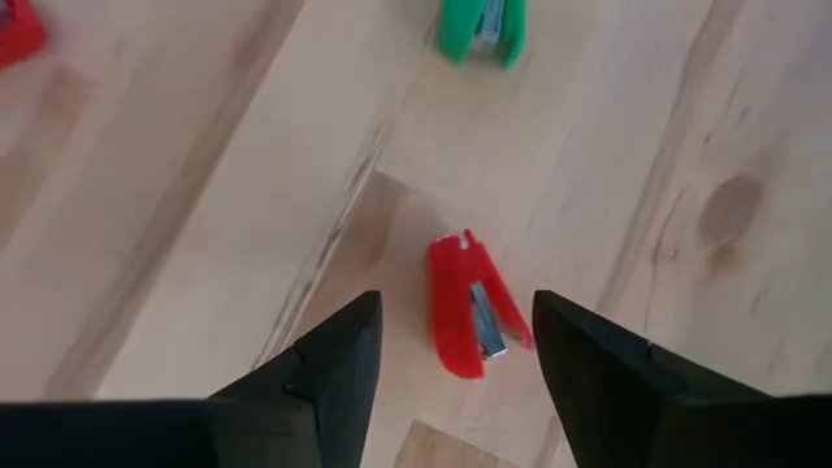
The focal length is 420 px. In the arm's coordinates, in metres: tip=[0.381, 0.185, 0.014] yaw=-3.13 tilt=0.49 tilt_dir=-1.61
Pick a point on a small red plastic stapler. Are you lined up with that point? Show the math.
Small red plastic stapler: pixel (475, 319)
Where the gripper would land: (462, 305)
Offset right in the image ≈ 0.004 m
Offset up in the image ≈ -0.004 m
Image right, in the arm's axes = (cos(yaw), sin(yaw)) = (cos(-3.13), sin(-3.13)) = (-1.000, -0.012)
Image up, in the arm's axes = (-sin(yaw), cos(yaw)) = (0.012, -1.000)
Move = offset right × image right + offset up × image up = 0.004 × (-1.000, -0.012) + (-0.004) × (0.012, -1.000) = (-0.004, 0.004) m
Goal = tip + move = (0.381, 0.185) + (-0.004, 0.004) = (0.377, 0.189) m
Distance to move = √((-0.004)² + 0.004²) = 0.006 m
Lined up (within 0.02 m)? 0.006 < 0.02, so yes
